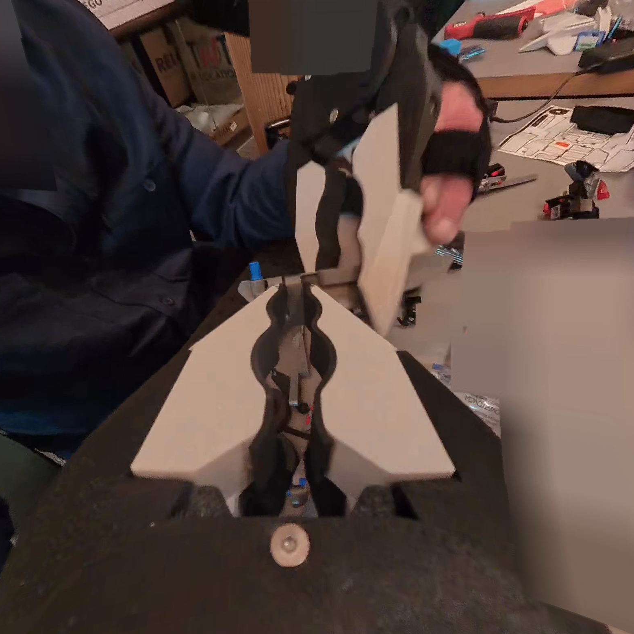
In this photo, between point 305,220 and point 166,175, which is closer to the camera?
point 305,220

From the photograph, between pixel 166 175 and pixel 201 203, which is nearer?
pixel 166 175

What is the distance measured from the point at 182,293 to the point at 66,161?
0.18m

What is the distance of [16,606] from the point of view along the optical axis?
0.141ft

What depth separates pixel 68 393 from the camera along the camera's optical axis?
345mm

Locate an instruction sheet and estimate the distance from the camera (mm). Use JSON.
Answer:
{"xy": [575, 135], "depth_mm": 487}

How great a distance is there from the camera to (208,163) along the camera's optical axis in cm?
40.4

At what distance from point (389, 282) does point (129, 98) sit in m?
0.38

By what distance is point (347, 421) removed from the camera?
74 millimetres

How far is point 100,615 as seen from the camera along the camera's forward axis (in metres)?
0.04

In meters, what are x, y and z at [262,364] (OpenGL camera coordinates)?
(-0.016, -0.014, -0.094)

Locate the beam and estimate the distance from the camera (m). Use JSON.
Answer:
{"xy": [333, 279], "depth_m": 0.161}

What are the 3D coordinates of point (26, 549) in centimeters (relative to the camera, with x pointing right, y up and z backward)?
(-4.6, -3.7, -4.9)

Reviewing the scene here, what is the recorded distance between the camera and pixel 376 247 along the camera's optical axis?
5.84 inches

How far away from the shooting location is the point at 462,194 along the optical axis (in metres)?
0.18

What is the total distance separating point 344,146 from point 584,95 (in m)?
0.60

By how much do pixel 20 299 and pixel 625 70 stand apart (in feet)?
2.69

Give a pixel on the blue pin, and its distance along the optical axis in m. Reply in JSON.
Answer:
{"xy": [254, 270], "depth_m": 0.163}

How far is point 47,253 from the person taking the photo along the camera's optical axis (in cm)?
30.1

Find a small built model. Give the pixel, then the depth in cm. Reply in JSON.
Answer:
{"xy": [575, 190], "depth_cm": 37.6}

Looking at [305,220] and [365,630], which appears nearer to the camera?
[365,630]
